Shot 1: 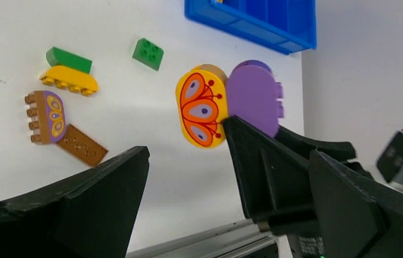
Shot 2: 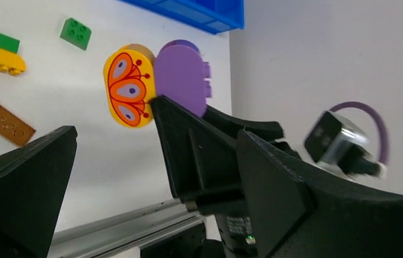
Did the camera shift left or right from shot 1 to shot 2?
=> right
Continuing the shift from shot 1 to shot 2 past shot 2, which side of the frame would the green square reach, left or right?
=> left
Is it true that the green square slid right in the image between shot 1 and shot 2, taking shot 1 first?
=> no
